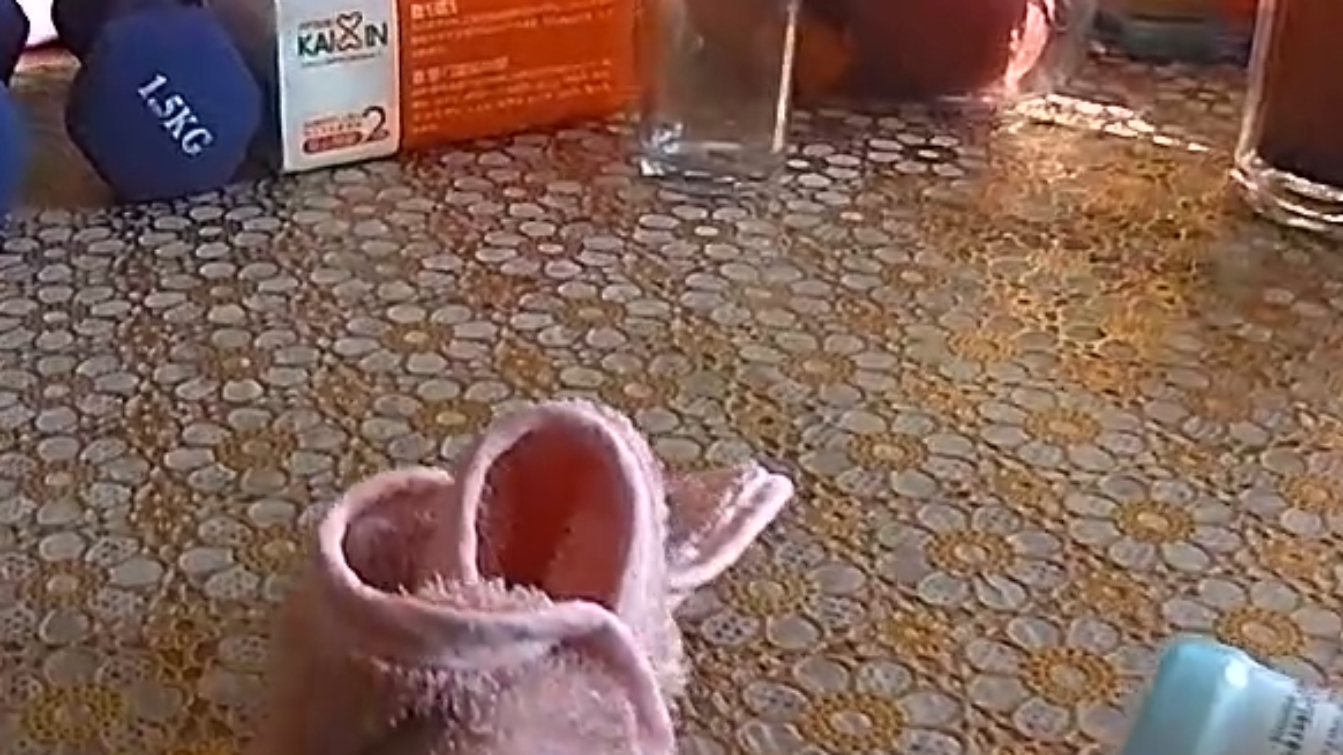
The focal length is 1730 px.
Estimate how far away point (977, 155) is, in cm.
60.6
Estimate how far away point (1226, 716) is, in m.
0.260
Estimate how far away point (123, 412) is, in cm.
42.8
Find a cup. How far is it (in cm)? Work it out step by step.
Pixel: (718, 26)
Endpoints: (640, 54), (792, 61)
Size in the image = sqrt((792 - 640)^2 + (61 - 54)^2) = 152 px
Physical size ≈ 5.0 cm
Distance from the camera = focal length * physical size / size in the image = 1730 * 5.0 / 152 = 56.9 cm
